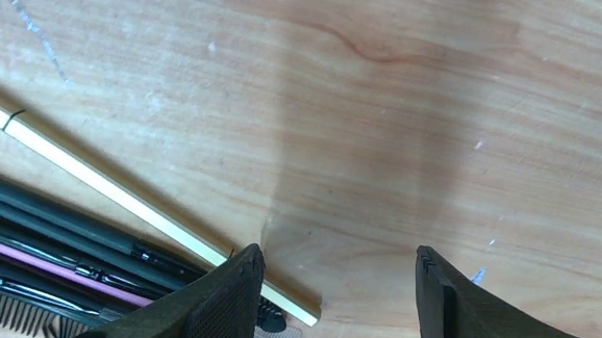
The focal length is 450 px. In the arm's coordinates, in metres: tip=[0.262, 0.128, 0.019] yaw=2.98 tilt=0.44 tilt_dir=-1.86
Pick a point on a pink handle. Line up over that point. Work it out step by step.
Pink handle: pixel (25, 257)
Spot straight below the gripper: (340, 245)
Offset right in the image ~ -0.105 m
Offset up in the image ~ 0.001 m
Image right, in the arm's axes = (cos(yaw), sin(yaw)) = (cos(2.98), sin(2.98)) = (-0.987, 0.161)
Image up, in the arm's axes = (-sin(yaw), cos(yaw)) = (-0.161, -0.987)
Move = offset right * image right + offset up * image up = -0.105 * (-0.987, 0.161) + 0.001 * (-0.161, -0.987) = (0.103, -0.018) m
Goal = tip + move = (0.262, 0.128) + (0.103, -0.018) = (0.365, 0.110) m
Length of the move = sqrt(0.103**2 + (-0.018)**2) = 0.105 m
Lined up before moving (within 0.02 m)? 0.105 >= 0.02, so no
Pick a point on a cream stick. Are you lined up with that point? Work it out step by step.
Cream stick: pixel (109, 185)
Spot straight below the gripper: (340, 245)
Offset right in the image ~ -0.072 m
Offset up in the image ~ 0.026 m
Image right, in the arm's axes = (cos(yaw), sin(yaw)) = (cos(2.98), sin(2.98)) = (-0.987, 0.161)
Image up, in the arm's axes = (-sin(yaw), cos(yaw)) = (-0.161, -0.987)
Move = offset right * image right + offset up * image up = -0.072 * (-0.987, 0.161) + 0.026 * (-0.161, -0.987) = (0.067, -0.037) m
Goal = tip + move = (0.262, 0.128) + (0.067, -0.037) = (0.329, 0.091) m
Length of the move = sqrt(0.067**2 + (-0.037)**2) = 0.077 m
Lined up (within 0.02 m)? 0.077 >= 0.02, so no
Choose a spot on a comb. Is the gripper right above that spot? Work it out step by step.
Comb: pixel (9, 310)
Spot straight below the gripper: (340, 245)
Offset right in the image ~ -0.119 m
Offset up in the image ~ -0.022 m
Image right, in the arm's axes = (cos(yaw), sin(yaw)) = (cos(2.98), sin(2.98)) = (-0.987, 0.161)
Image up, in the arm's axes = (-sin(yaw), cos(yaw)) = (-0.161, -0.987)
Move = offset right * image right + offset up * image up = -0.119 * (-0.987, 0.161) + (-0.022) * (-0.161, -0.987) = (0.121, 0.003) m
Goal = tip + move = (0.262, 0.128) + (0.121, 0.003) = (0.383, 0.131) m
Length of the move = sqrt(0.121**2 + 0.003**2) = 0.121 m
Lined up (within 0.02 m)? 0.121 >= 0.02, so no
